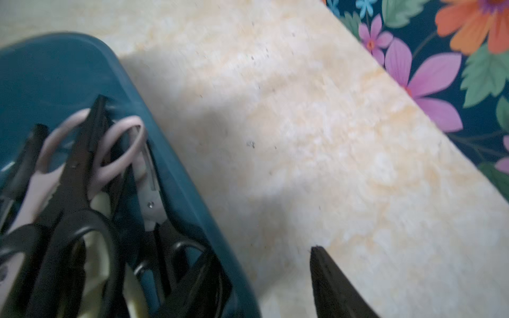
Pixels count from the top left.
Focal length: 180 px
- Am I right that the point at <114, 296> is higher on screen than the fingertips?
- no
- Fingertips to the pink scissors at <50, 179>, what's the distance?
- ~15.3 cm
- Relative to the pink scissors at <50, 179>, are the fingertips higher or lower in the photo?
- lower
